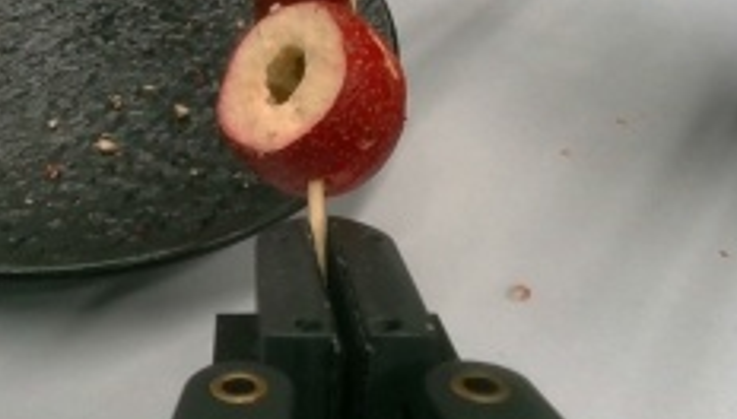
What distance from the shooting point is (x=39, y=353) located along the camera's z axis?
5.82 inches

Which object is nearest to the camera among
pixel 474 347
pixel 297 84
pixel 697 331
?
pixel 297 84

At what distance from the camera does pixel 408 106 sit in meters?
0.24

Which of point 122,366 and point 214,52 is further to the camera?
point 214,52

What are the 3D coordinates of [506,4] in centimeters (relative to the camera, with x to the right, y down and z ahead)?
(5.5, -8.4, 30.0)

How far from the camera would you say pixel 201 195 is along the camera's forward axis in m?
0.17

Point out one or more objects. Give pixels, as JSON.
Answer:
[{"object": "stick", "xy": [316, 217]}]

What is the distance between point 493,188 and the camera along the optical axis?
222 millimetres

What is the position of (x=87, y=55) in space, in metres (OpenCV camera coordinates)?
(-0.087, -0.048, 0.204)

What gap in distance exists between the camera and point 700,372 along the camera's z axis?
19.3cm

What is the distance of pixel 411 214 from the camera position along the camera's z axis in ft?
0.68

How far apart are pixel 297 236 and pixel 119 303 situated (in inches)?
3.19

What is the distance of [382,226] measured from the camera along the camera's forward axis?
0.20 meters

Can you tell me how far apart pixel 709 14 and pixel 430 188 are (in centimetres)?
18.5

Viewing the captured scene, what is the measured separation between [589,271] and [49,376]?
14.9cm

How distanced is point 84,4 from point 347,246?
17.0 cm

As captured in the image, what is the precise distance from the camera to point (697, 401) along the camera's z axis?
7.35 inches

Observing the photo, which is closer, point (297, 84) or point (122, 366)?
point (297, 84)
